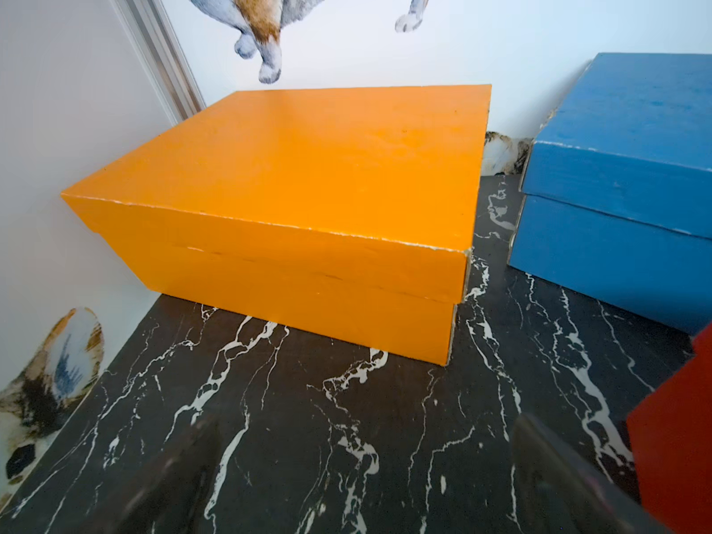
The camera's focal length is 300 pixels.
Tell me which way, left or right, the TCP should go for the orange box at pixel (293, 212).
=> left
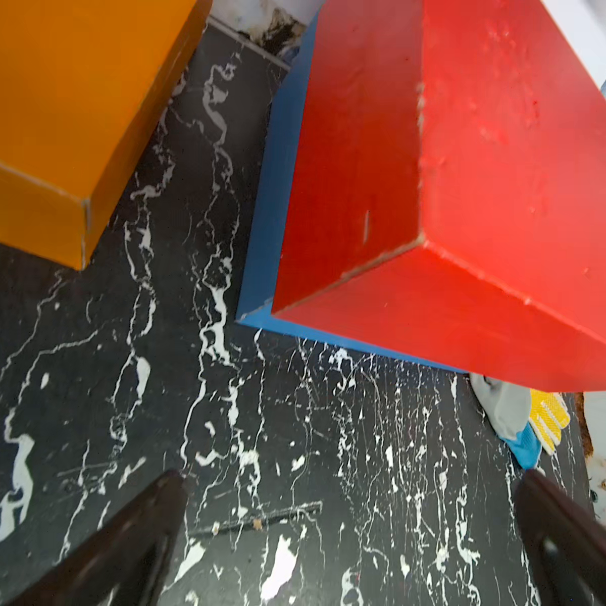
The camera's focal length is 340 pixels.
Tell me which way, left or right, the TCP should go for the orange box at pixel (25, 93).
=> left
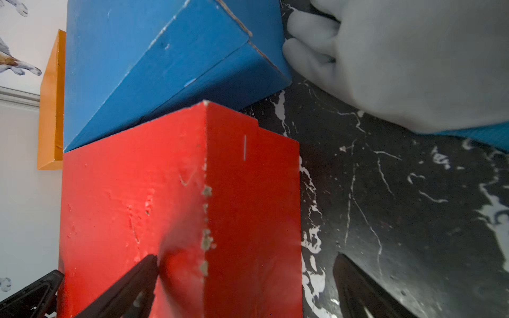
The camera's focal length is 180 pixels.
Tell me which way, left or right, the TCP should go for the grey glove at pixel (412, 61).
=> right
